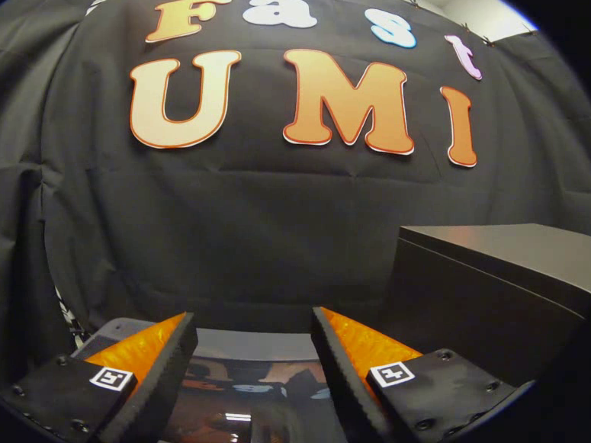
> distance from camera to the cloth wall @ (233, 221) (centimetres)?
Around 60.9 cm
> Measure the spot at pixel (56, 264) to the cloth wall @ (233, 221), straight line. Give it in centimetres.
Around 59.4 cm
> Find out if the spot at pixel (167, 49) is farther than 30 cm from the camera
Write 1 for yes and 0 for no.
1
> What's the distance from my viewpoint to the spot at pixel (236, 179) (centimetres)?
Around 59.1 cm
> How long would a straight line from the spot at pixel (396, 110) to the spot at pixel (230, 313) be (centimetres)?
Around 81.6 cm
> Does the spot at pixel (56, 264) fall at a range of less than 20 cm from the camera? Write 1 for yes and 0 for no.
0
